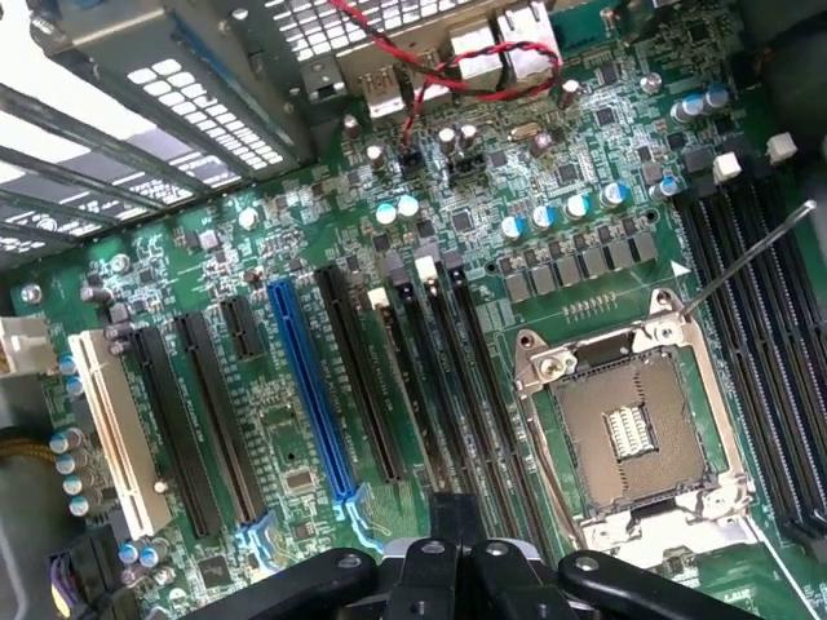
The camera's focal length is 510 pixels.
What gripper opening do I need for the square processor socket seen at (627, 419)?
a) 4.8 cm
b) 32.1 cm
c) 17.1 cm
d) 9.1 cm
a) 4.8 cm
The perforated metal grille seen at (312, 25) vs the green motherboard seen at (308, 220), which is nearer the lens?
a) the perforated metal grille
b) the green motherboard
a) the perforated metal grille
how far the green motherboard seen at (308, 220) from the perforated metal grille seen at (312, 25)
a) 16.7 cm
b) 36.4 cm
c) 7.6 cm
c) 7.6 cm
